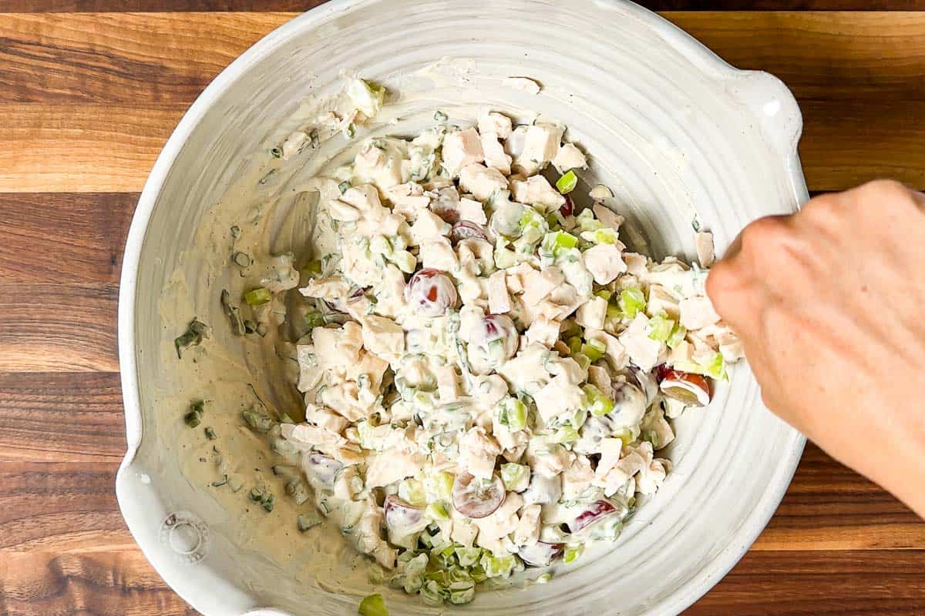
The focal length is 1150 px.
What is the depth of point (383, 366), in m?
0.508
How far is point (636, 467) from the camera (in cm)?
49.3
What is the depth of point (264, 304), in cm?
52.7
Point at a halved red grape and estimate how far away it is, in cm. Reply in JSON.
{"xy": [477, 495], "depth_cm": 48.7}
